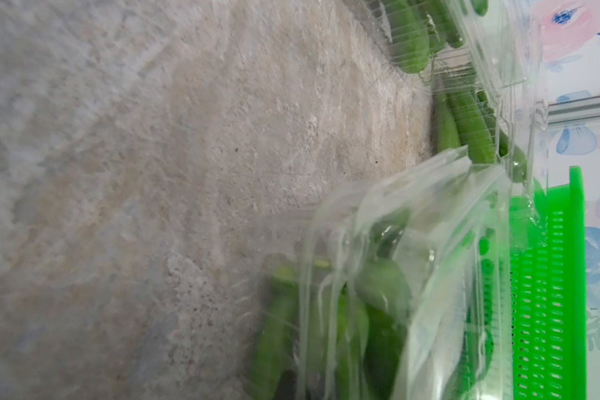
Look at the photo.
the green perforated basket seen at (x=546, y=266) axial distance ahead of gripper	19 cm
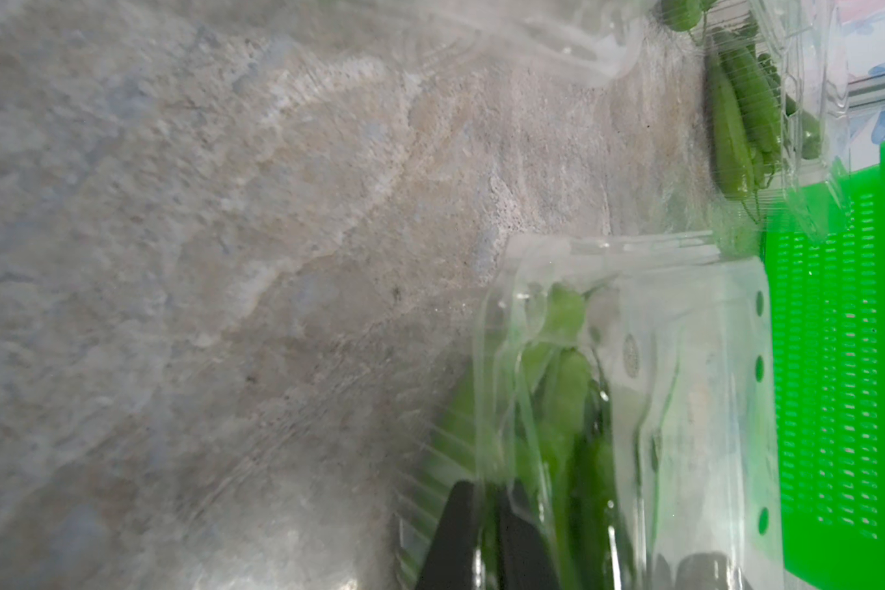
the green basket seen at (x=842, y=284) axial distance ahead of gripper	24 cm
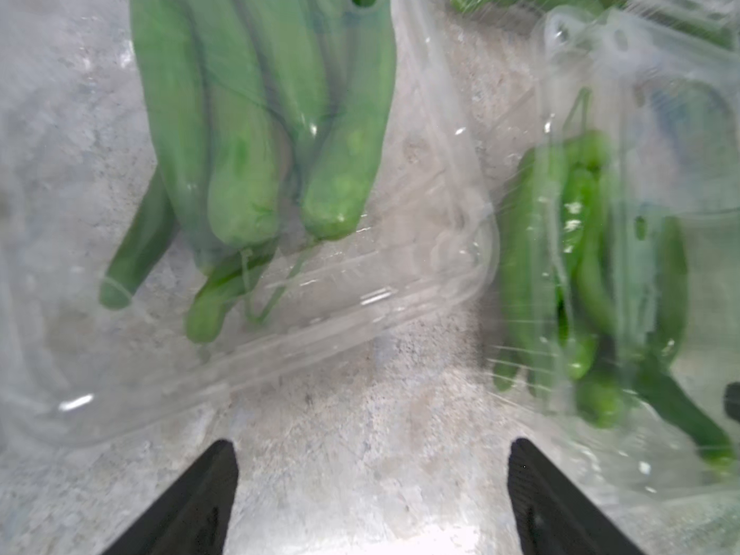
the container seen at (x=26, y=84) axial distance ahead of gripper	8 cm
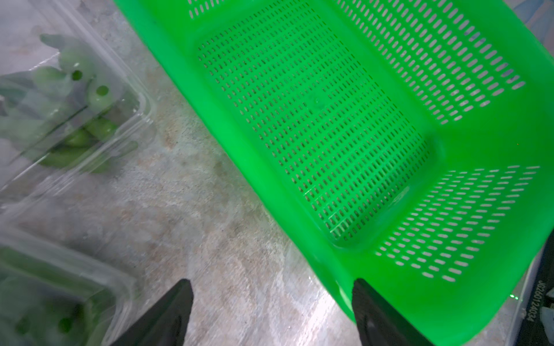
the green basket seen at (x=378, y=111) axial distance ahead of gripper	19 cm
